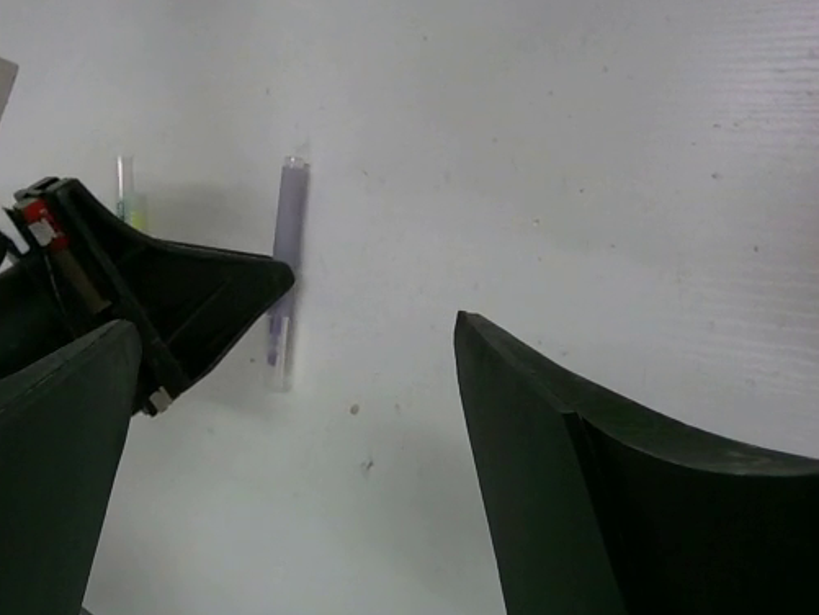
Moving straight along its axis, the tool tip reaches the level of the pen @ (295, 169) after 167 mm.
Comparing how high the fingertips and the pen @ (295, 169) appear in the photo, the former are lower.
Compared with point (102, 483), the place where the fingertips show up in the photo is higher.
